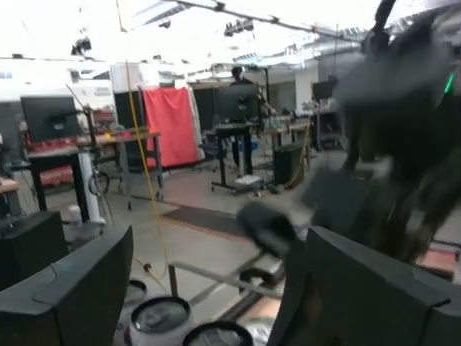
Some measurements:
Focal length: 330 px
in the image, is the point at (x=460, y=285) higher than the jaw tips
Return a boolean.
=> False.
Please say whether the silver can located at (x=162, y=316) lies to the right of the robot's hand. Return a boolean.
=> False
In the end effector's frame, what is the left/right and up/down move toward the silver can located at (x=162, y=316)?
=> Left: 3.6 centimetres / down: 15.2 centimetres.
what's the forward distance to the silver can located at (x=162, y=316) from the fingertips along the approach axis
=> Approx. 13.1 centimetres.
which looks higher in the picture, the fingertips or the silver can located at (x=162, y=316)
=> The fingertips.
